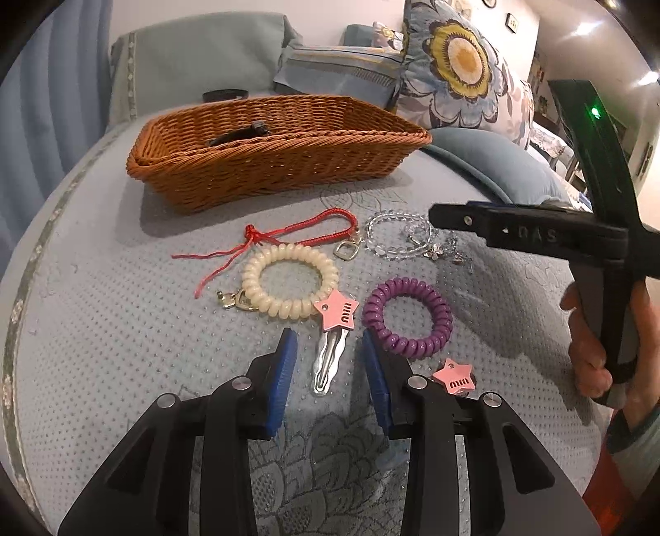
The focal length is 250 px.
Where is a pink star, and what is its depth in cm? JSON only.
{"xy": [338, 309], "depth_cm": 12.9}
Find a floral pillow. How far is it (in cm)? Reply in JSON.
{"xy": [457, 81], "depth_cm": 33.8}
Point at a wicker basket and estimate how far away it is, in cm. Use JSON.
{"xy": [326, 138], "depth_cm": 17.0}
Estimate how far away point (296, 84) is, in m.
0.743
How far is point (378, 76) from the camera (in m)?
0.458
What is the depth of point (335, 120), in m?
0.327
